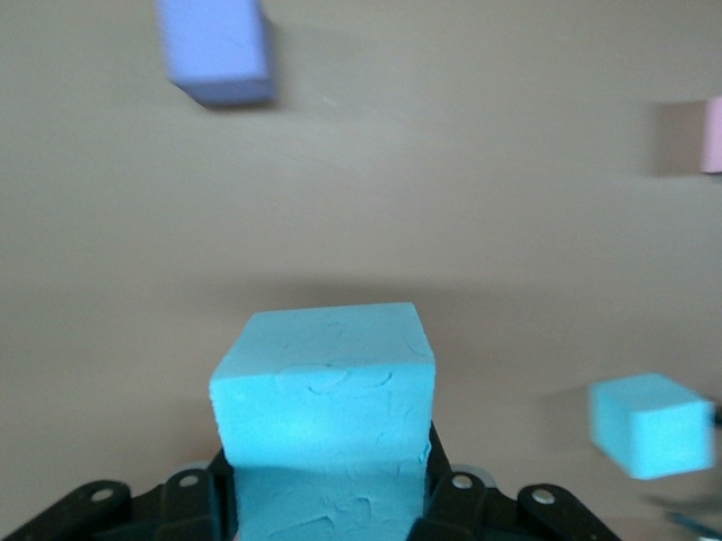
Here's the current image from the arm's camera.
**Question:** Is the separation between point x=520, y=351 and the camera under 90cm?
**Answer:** yes

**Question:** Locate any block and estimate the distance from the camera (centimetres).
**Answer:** x=327, y=428, 12.1cm

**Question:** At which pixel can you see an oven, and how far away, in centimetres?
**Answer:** oven not visible

